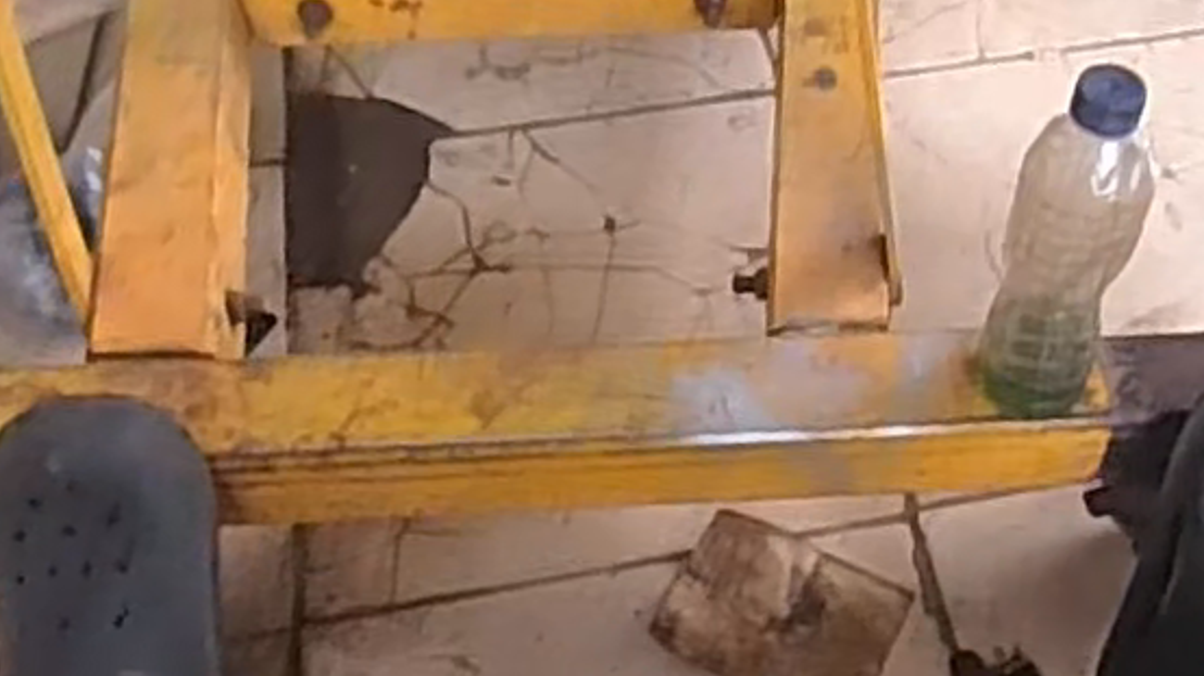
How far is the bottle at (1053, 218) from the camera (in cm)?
73.0
